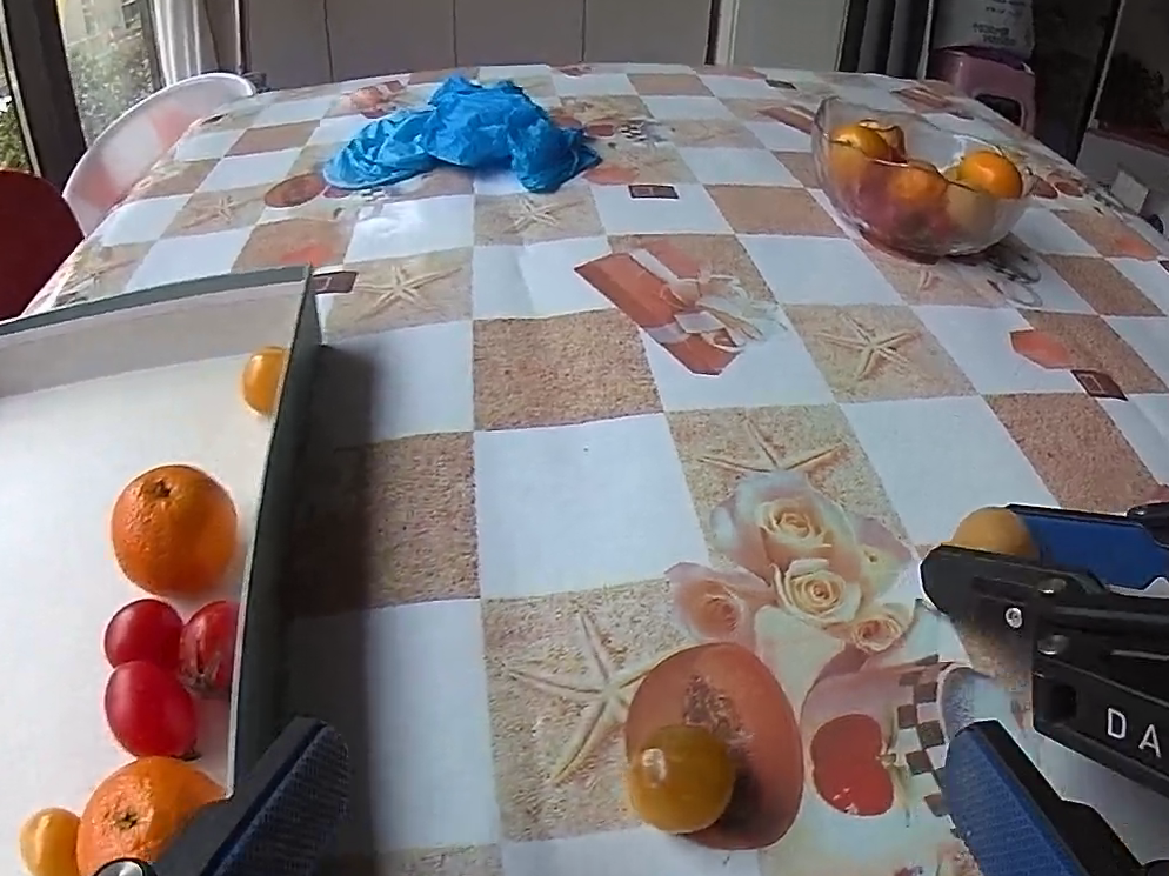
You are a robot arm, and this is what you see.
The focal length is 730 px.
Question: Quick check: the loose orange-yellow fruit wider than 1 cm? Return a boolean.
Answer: True

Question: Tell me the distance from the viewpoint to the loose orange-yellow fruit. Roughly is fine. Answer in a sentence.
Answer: The loose orange-yellow fruit lies at roughly 14 cm from the camera.

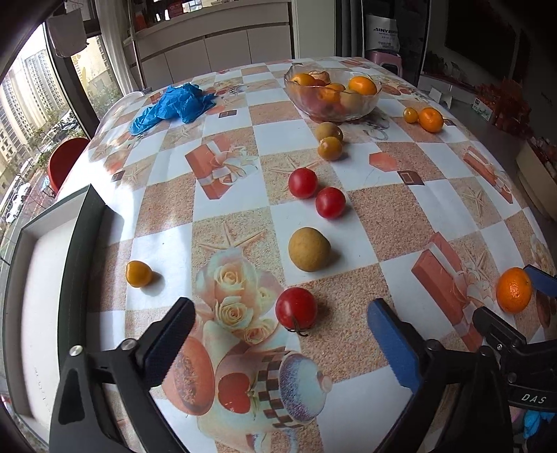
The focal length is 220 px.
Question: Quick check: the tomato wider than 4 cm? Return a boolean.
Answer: False

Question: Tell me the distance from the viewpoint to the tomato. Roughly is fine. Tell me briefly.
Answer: The tomato lies at roughly 11 cm from the camera.

